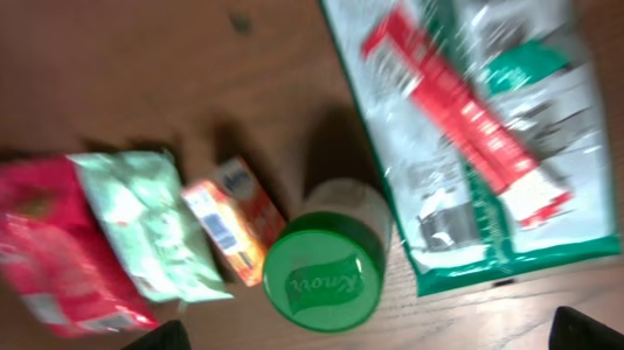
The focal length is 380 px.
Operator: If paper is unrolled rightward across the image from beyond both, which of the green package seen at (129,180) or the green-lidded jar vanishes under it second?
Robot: the green-lidded jar
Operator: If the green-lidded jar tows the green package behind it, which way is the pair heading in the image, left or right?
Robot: right
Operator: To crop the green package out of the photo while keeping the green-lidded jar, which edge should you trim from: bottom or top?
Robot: top
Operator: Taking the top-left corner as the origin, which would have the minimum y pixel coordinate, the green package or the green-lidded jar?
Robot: the green package
